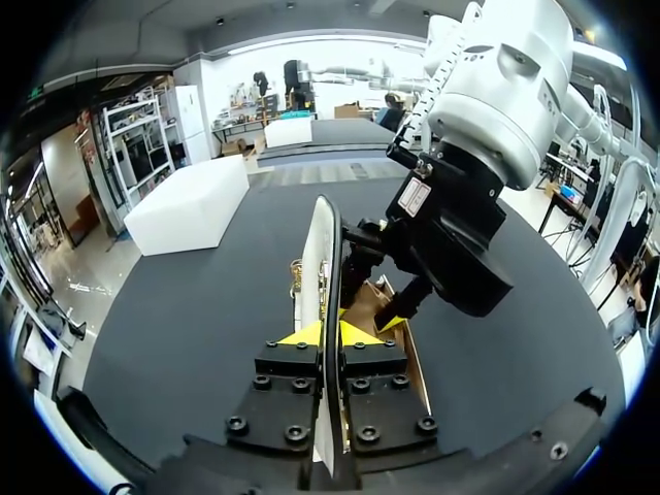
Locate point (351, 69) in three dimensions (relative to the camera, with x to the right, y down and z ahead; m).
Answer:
(0.143, -1.173, 1.100)

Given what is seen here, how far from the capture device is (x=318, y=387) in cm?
7.3

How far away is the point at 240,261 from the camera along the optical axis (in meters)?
0.480

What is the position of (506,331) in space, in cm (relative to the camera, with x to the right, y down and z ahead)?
(32.4, 15.7, 27.8)

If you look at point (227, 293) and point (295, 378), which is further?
point (227, 293)

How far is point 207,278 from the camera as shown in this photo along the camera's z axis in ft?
1.435

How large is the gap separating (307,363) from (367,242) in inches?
4.14

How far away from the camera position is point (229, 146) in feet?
15.335

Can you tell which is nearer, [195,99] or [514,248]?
[514,248]

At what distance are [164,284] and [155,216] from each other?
7.24 inches

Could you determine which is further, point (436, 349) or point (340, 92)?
point (340, 92)

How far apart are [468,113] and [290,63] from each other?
492.5cm

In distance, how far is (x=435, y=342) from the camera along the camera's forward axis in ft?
0.968

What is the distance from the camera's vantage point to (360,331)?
101 mm

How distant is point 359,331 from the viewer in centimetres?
10.1

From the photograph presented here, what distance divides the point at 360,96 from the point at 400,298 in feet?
18.431

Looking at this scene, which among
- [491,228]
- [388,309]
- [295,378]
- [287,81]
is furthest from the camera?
[287,81]

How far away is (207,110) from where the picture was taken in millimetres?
4134

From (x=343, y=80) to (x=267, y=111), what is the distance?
338.8 cm

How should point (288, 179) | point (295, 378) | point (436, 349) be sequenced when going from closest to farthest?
1. point (295, 378)
2. point (436, 349)
3. point (288, 179)

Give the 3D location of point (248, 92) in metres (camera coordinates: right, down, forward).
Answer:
(-2.081, -3.916, 4.275)

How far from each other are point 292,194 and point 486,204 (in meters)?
0.679

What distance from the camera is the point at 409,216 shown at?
14.8cm
